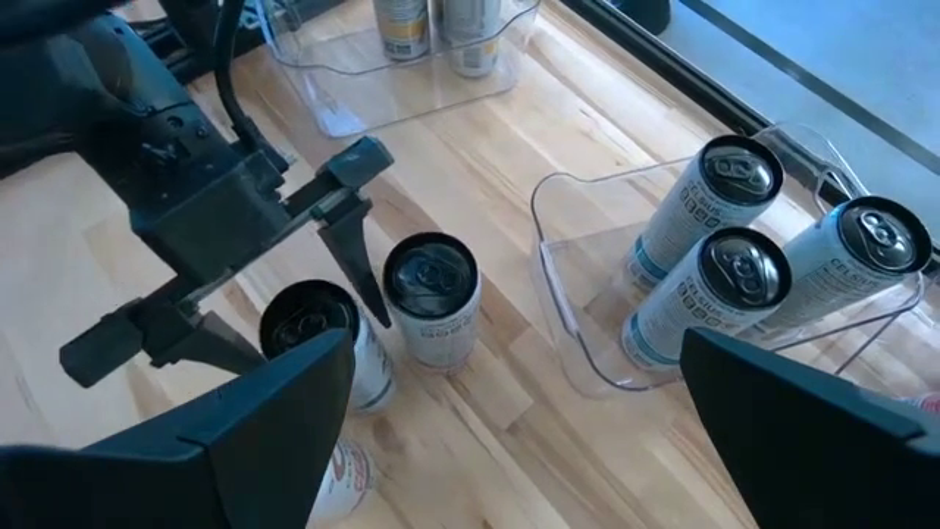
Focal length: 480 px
Should the hand be moved left or right to match up with the soda can at pixel (726, 190)?
right
how far forward must the claw go to be level with the soda can at pixel (726, 190)
approx. 19.9 centimetres
